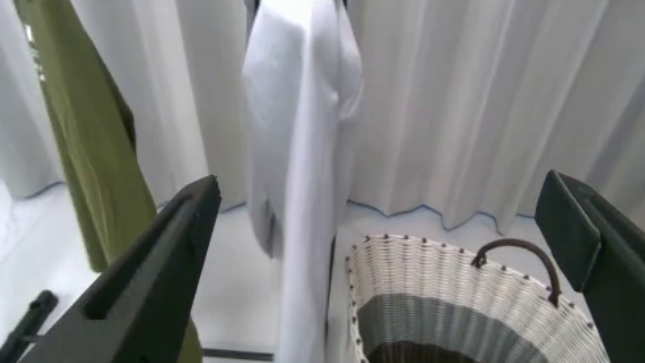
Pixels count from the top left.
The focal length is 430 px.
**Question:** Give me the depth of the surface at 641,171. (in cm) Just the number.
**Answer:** 128.9

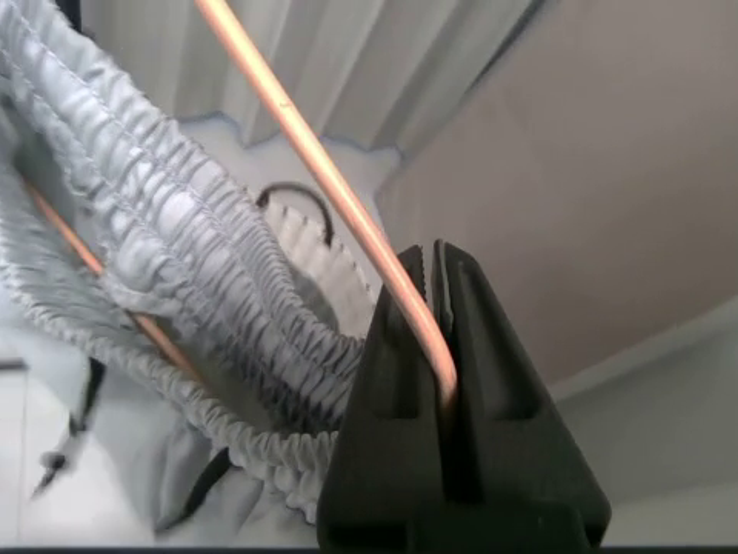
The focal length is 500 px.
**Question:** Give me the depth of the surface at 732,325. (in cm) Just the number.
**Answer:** 81.5

